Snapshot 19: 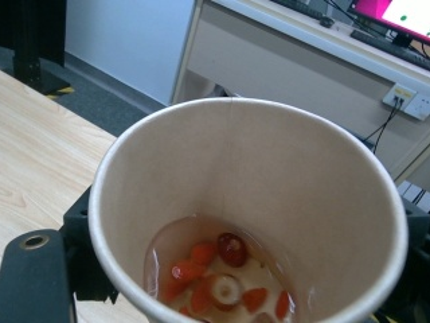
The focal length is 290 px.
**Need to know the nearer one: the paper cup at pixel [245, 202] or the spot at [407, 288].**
spot at [407, 288]

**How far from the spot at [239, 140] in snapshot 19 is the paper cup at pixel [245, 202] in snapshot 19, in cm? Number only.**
3.1

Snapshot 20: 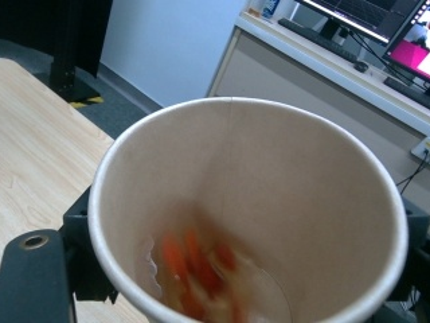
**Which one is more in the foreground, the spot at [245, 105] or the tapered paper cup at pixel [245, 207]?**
spot at [245, 105]

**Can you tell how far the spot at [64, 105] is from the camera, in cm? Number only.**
53.3

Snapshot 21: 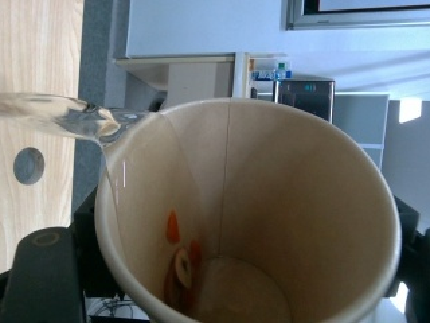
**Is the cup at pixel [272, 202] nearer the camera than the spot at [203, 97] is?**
Yes.

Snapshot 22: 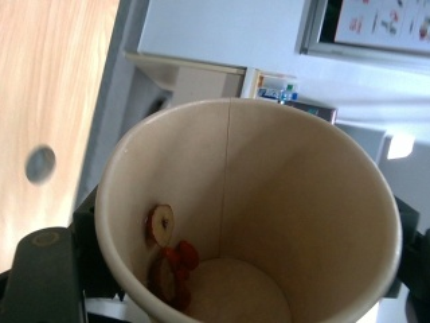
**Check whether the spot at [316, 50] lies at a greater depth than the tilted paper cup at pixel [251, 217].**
Yes.

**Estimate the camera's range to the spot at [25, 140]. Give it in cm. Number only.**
33.2

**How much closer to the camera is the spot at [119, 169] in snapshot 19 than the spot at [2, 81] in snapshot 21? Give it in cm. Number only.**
24.8

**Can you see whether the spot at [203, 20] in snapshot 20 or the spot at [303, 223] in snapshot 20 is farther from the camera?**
spot at [203, 20] in snapshot 20

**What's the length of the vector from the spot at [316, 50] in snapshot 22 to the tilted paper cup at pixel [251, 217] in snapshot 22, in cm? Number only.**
142.0

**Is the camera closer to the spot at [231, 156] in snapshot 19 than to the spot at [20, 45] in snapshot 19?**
Yes.

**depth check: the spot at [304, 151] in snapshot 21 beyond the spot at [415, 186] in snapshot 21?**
No.

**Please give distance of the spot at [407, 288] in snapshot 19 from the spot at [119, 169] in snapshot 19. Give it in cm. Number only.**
7.9

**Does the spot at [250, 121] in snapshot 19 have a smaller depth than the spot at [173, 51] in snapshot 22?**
Yes.

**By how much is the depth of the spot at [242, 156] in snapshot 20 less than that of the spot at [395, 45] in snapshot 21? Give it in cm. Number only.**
115.7

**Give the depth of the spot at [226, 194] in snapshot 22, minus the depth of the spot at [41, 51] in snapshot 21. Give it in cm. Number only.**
-24.9

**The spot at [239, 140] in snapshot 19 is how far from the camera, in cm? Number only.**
11.0

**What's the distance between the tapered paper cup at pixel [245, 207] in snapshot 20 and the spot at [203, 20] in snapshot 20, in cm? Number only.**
146.5

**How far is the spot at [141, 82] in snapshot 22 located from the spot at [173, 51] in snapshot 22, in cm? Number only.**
40.6

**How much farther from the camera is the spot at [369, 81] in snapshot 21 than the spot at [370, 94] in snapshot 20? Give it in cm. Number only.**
53.3

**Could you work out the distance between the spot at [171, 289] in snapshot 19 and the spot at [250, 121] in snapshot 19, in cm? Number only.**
6.6

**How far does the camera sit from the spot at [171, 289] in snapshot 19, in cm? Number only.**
10.3

